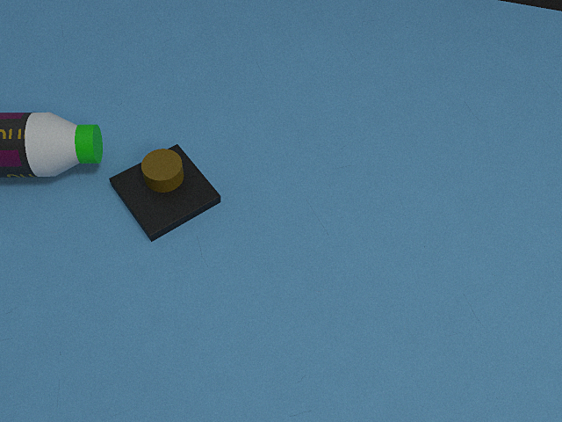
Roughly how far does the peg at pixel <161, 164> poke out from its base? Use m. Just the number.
0.015
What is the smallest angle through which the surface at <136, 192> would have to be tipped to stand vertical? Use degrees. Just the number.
90
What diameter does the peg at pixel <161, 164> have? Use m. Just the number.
0.031
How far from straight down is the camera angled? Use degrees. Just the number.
33
